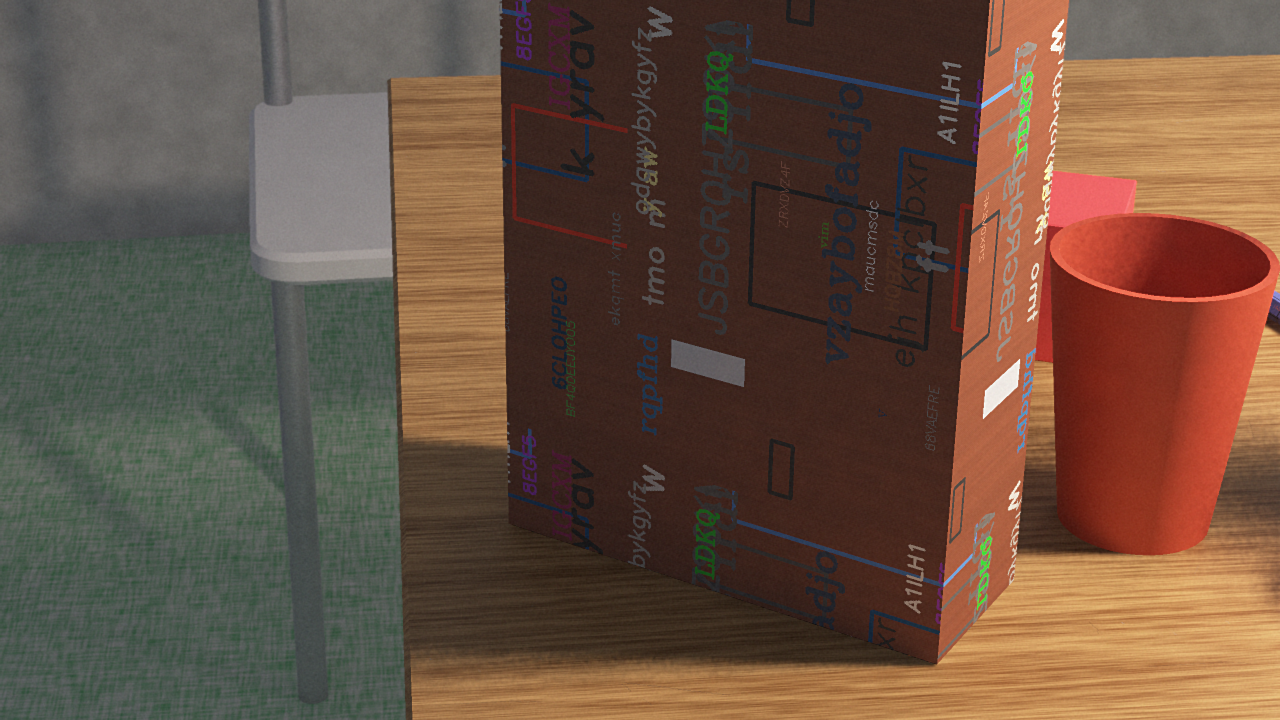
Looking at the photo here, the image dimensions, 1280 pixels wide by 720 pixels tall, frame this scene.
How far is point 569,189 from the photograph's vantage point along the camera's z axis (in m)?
0.696

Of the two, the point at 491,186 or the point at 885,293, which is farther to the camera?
the point at 491,186

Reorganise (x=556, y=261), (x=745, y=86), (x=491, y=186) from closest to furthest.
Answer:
(x=745, y=86) → (x=556, y=261) → (x=491, y=186)

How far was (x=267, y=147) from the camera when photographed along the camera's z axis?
7.091ft

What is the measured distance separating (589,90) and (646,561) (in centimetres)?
15.8

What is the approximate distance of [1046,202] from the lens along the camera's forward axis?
0.673 meters

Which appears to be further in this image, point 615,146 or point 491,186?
point 491,186

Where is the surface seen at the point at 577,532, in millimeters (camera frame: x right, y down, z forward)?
(-21, 57, 747)

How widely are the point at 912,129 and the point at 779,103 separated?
0.042m

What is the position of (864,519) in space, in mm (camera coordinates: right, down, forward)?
(68, 48, 682)

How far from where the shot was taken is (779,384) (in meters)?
0.680

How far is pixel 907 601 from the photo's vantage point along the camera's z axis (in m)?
0.685

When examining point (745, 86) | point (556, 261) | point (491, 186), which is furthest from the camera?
point (491, 186)

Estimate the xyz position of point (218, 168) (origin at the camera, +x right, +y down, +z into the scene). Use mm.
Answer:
(-580, -264, 3115)

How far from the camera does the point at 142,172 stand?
10.173ft

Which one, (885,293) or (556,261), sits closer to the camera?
(885,293)

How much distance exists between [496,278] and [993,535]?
31.1 cm

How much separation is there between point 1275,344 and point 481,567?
35.1cm

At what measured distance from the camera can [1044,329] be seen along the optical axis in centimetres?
87.5

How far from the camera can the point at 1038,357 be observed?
0.881m

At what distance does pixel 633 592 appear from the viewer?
72.5cm

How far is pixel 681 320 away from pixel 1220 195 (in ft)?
1.436

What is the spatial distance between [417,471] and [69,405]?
197.7cm
